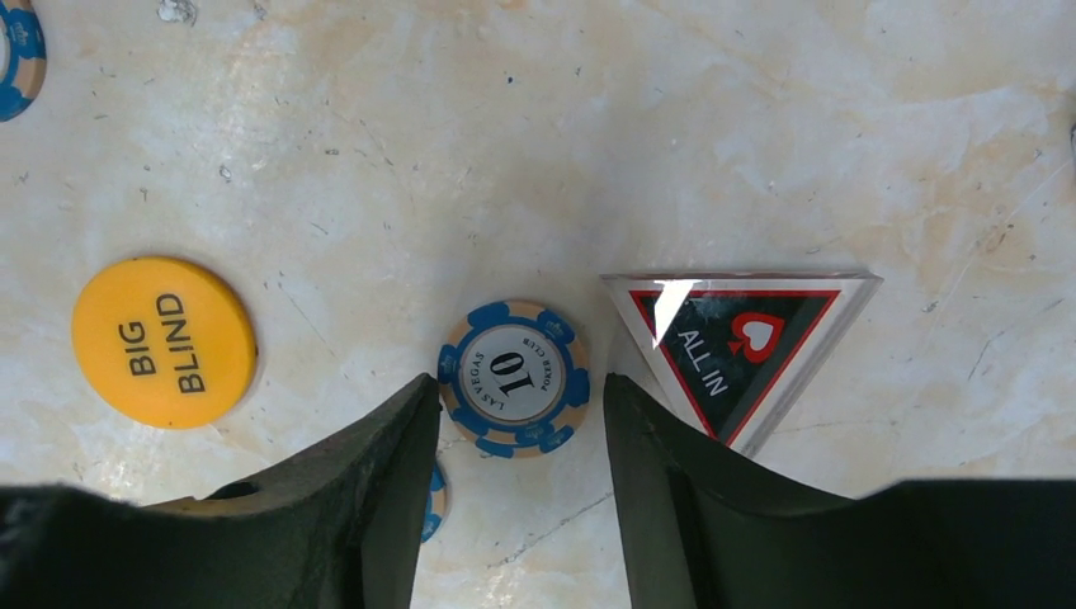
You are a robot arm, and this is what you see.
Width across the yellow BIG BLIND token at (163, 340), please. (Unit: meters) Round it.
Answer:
0.05 meters.
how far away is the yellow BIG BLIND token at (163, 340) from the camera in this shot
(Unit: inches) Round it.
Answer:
6 inches.
